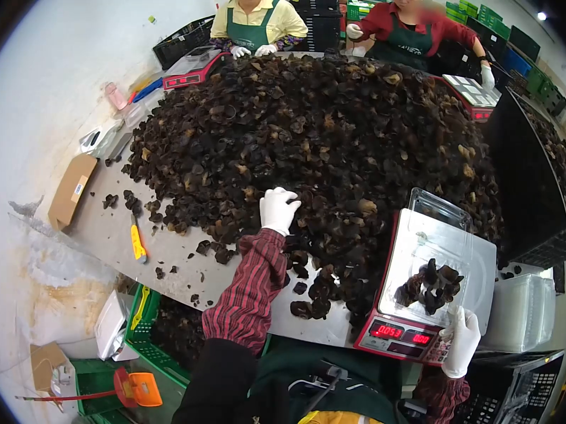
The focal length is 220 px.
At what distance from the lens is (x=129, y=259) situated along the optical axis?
564mm

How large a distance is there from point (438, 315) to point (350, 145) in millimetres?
447

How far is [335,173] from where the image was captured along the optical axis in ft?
1.750

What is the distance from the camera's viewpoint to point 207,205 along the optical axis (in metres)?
0.543

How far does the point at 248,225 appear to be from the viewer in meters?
0.529

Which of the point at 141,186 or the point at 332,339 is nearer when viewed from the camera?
the point at 332,339

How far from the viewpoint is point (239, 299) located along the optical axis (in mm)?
343

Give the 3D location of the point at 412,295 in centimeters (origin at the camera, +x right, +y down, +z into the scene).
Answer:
(23.4, 14.9, 32.1)

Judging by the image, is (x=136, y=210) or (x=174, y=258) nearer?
(x=174, y=258)

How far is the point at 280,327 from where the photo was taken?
0.443 m

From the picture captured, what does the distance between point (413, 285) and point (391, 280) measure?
0.045 m

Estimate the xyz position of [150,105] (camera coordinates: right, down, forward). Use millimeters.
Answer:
(-723, -596, 924)

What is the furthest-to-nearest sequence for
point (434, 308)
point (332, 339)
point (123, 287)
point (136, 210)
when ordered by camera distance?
point (123, 287), point (136, 210), point (332, 339), point (434, 308)

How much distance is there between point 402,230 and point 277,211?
26.1 centimetres

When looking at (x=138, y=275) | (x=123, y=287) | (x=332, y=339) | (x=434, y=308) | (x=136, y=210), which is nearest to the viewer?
(x=434, y=308)

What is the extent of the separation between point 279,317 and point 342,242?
22.6 centimetres

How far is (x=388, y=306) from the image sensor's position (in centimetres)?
33.4

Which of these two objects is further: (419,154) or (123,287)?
(123,287)

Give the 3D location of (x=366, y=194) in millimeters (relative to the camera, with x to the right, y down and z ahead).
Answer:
(217, -47, 537)

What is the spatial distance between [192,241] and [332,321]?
41.0 centimetres

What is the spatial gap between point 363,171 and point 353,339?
0.416 metres

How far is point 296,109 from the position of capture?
1.783 feet

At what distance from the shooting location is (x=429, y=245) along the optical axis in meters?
0.369
